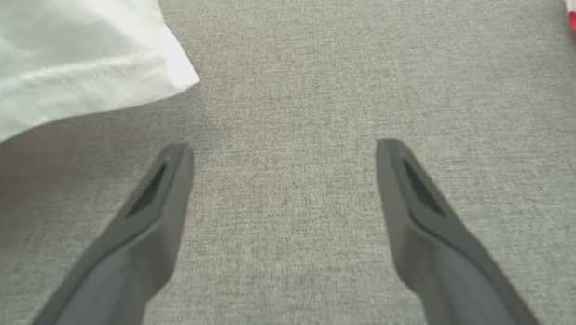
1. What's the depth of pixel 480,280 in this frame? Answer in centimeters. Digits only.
7.3
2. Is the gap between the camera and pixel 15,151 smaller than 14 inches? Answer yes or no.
Yes.
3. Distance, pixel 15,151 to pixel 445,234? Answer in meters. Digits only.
0.195
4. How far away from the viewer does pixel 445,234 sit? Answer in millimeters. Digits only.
80
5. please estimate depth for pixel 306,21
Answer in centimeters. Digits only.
25.8
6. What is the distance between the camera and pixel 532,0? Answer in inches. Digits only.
10.1
